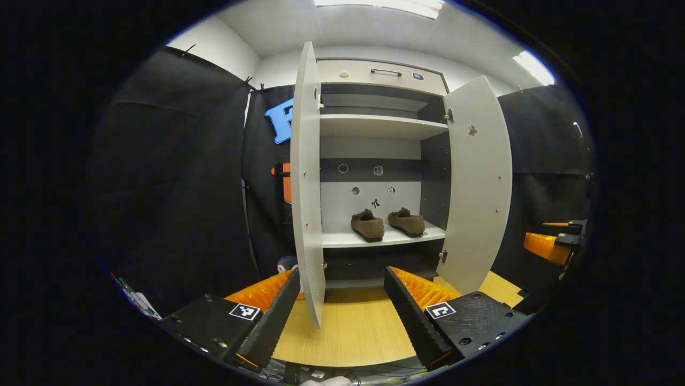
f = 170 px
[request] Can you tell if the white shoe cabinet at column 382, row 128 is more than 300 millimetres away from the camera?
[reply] yes
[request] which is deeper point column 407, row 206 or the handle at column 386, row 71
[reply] point column 407, row 206
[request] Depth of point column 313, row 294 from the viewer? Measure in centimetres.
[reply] 31.4 centimetres
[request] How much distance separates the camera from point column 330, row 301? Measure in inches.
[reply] 23.8 inches
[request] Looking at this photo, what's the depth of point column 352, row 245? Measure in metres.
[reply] 0.565 metres
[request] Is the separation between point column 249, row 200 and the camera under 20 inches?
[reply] no
